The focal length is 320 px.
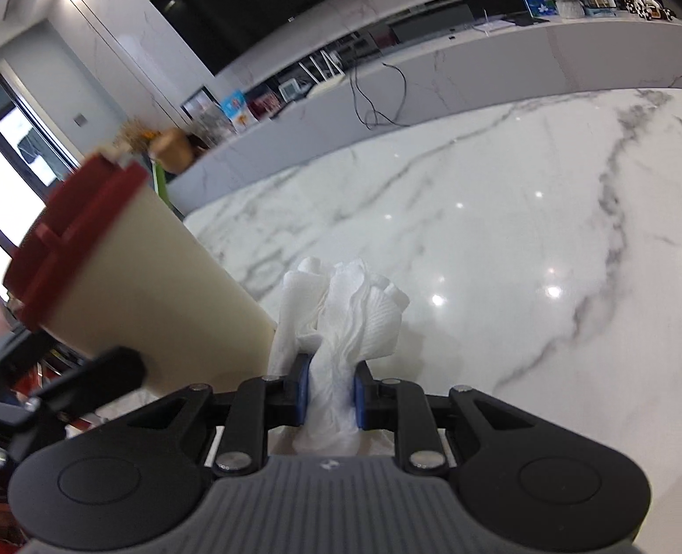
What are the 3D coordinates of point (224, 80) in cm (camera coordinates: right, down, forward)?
(-66.1, -114.5, 158.0)

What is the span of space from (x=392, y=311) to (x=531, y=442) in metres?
0.078

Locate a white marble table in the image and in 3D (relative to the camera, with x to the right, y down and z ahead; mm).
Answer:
[491, 237], at (105, -28, 213)

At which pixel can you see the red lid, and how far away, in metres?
(69, 237), 0.079 metres

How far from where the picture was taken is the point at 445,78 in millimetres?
1077

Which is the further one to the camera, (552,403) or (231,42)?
(231,42)

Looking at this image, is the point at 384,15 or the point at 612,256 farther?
the point at 384,15

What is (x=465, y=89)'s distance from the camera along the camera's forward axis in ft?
3.559

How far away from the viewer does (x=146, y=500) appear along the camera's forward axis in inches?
1.54

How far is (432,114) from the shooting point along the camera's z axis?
1.225 m

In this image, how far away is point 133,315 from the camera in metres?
0.100

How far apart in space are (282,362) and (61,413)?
0.287ft

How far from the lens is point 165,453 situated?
5.2cm

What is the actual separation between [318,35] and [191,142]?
121.0 cm

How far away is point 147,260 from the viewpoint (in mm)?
103

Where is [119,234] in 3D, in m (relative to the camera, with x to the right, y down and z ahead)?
(-0.075, -0.015, 0.094)

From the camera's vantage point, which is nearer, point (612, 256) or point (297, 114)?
point (612, 256)

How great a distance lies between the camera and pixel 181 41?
138.6 cm

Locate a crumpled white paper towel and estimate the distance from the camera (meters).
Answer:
[342, 311], 0.127 meters

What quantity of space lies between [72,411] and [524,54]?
1.408 m
